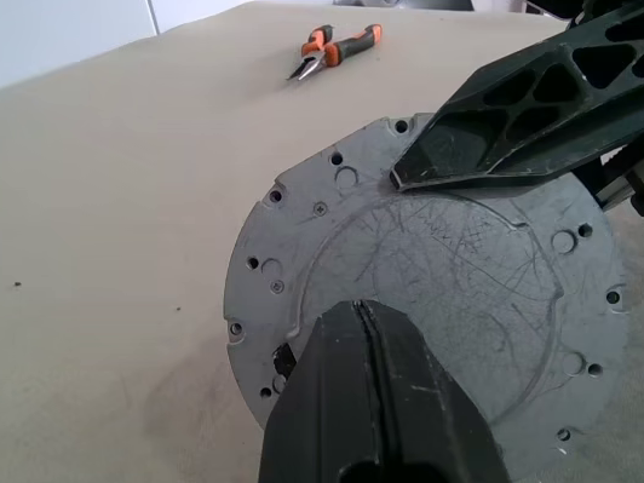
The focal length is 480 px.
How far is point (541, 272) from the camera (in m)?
0.104
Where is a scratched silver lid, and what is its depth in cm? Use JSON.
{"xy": [507, 277], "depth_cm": 10.5}
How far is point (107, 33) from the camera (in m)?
0.577
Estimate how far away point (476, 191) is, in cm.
10.6
